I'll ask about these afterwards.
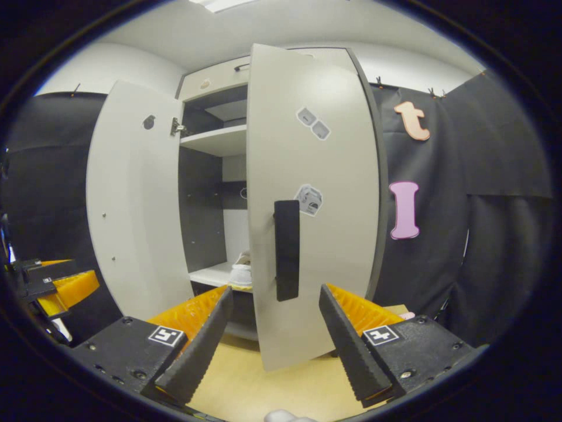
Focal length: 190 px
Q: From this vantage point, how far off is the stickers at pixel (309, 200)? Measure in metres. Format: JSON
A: {"answer_m": 0.301}
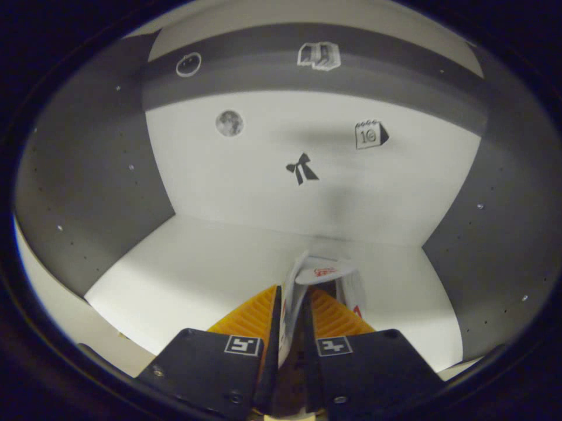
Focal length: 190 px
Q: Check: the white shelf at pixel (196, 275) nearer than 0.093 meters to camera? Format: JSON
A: {"answer": false}
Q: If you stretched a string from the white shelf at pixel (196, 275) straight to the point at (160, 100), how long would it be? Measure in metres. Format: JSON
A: {"answer_m": 0.294}
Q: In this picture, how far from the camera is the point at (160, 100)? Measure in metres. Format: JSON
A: {"answer_m": 0.188}
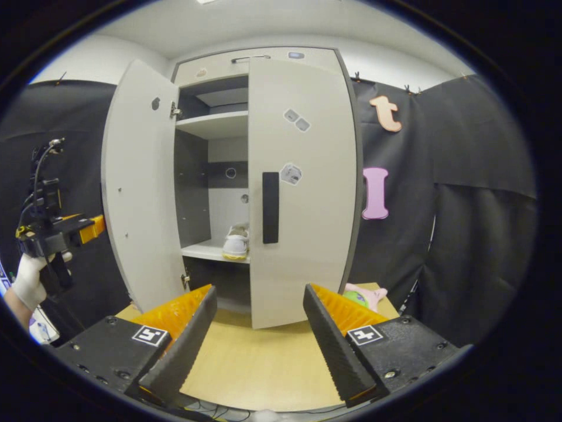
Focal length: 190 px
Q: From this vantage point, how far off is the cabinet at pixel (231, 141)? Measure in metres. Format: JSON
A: {"answer_m": 0.699}
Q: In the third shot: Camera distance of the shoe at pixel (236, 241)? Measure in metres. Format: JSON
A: {"answer_m": 0.496}
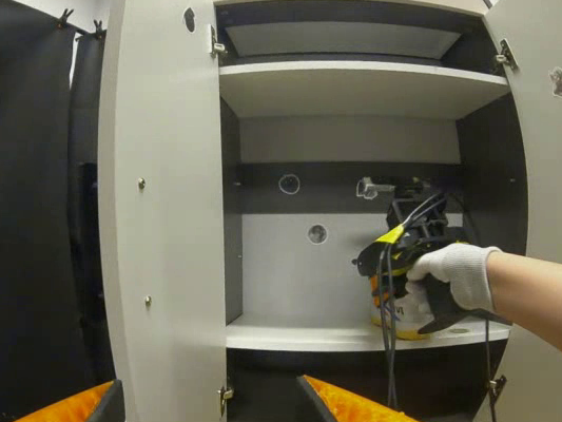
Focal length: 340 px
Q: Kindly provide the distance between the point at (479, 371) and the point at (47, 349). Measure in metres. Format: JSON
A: {"answer_m": 1.183}
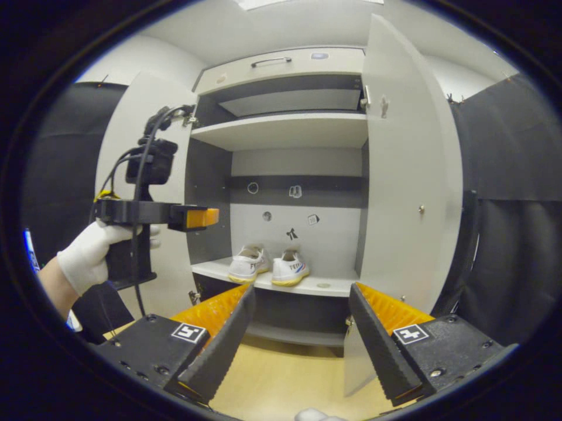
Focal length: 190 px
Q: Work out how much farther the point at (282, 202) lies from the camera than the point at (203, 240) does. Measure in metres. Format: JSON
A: {"answer_m": 0.098}
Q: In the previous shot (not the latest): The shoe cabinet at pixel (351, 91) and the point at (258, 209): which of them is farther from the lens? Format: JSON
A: {"answer": "point at (258, 209)"}
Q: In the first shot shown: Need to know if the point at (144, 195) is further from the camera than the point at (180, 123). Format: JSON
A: {"answer": false}
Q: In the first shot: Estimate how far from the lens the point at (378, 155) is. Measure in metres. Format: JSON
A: {"answer_m": 0.320}
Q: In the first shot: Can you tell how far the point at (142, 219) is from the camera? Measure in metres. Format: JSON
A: {"answer_m": 0.337}
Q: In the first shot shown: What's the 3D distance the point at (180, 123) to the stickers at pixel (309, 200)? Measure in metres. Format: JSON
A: {"answer_m": 0.455}
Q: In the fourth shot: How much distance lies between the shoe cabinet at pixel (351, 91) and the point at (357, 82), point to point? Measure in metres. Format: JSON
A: {"answer_m": 0.042}
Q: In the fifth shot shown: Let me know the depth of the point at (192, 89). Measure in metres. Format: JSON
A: {"answer_m": 0.445}
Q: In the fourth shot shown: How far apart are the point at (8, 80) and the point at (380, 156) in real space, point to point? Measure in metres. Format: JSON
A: {"answer_m": 1.105}
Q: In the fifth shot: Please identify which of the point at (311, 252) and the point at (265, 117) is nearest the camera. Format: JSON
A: {"answer": "point at (265, 117)"}
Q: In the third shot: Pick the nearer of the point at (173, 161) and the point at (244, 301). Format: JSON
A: {"answer": "point at (173, 161)"}
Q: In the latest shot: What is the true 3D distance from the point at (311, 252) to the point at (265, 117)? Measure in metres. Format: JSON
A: {"answer_m": 0.516}
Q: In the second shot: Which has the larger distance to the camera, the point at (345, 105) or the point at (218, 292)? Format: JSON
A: {"answer": "point at (218, 292)"}
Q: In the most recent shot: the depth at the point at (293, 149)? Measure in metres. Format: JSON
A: {"answer_m": 0.648}
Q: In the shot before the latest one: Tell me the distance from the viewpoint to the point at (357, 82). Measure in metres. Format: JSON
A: {"answer_m": 0.531}
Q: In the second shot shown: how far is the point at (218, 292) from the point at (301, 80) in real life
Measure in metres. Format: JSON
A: {"answer_m": 0.287}
